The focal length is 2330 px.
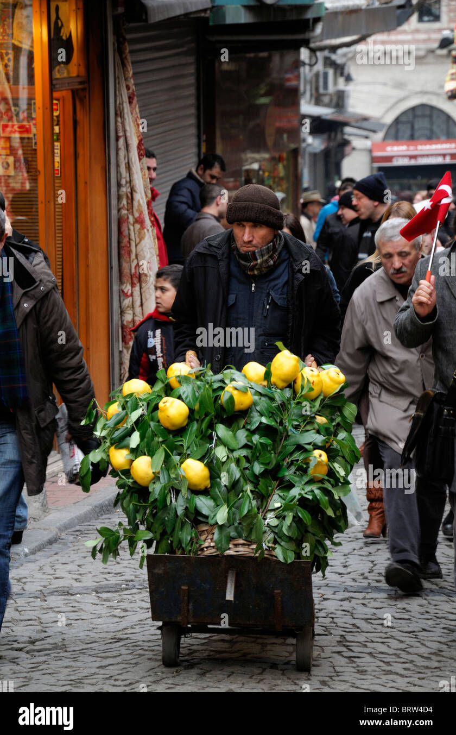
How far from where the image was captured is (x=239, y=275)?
10.2 m

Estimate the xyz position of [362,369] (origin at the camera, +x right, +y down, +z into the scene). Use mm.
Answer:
(718, 9, 12407)

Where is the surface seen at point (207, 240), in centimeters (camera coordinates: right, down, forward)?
(-9, -57, 1047)

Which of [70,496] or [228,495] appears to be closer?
[228,495]

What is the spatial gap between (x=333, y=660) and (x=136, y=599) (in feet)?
7.38

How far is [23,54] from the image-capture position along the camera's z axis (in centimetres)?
1732

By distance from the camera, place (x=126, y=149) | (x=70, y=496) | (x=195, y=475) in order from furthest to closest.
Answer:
1. (x=126, y=149)
2. (x=70, y=496)
3. (x=195, y=475)

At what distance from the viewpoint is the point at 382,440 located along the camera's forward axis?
40.2 ft

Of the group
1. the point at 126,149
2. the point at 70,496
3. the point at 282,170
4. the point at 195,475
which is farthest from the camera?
the point at 282,170

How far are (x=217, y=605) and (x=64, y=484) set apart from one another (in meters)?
8.22

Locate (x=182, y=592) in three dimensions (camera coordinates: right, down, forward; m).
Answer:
(-0.18, 0.87, 8.97)

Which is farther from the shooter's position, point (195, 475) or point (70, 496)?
point (70, 496)

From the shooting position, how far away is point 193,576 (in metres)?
8.99

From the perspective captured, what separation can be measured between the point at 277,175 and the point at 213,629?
67.2ft

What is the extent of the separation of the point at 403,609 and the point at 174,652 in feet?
7.73

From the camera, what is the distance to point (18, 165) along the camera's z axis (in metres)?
17.5

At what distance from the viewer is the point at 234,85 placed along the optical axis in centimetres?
2760

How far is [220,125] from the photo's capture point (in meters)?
27.8

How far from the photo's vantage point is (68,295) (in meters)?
18.9

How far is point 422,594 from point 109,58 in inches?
309

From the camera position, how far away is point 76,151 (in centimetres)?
1892

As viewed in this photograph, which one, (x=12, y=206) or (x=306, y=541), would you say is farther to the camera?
(x=12, y=206)

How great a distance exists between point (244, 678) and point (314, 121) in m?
63.7
